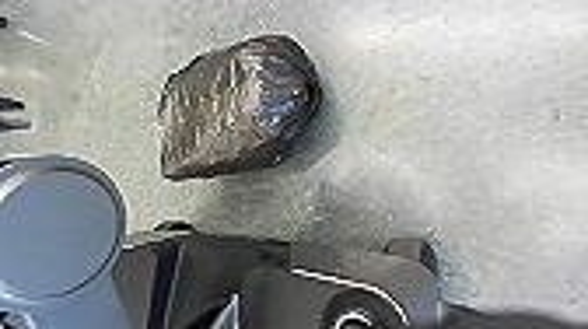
wondering how long the dark trash bag at (243, 99) is 325mm
Looking at the dark trash bag at (243, 99), how wide is it? 231mm
What's the camera depth reading for the dark trash bag at (243, 99)? 561mm
